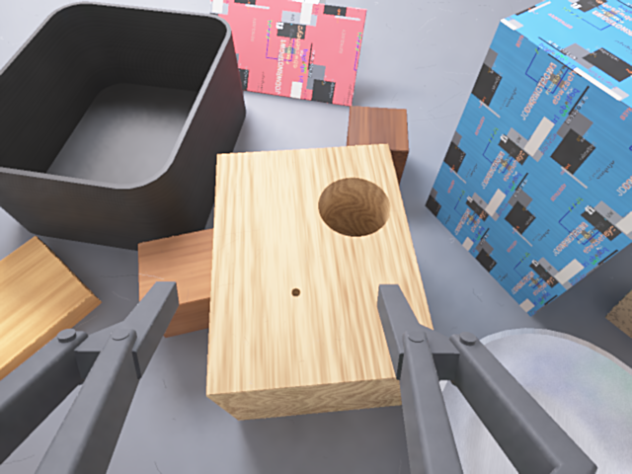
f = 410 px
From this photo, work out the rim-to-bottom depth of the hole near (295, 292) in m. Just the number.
0.007
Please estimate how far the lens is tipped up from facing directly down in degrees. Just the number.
31
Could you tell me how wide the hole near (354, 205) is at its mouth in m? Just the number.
0.036
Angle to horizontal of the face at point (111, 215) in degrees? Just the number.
90
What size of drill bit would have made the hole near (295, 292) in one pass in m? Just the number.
0.004
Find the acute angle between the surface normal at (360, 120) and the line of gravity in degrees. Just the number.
0
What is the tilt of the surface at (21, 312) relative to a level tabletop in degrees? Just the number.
0
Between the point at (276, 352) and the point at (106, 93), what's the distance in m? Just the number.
0.302
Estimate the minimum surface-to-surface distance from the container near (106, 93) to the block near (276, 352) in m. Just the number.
0.024
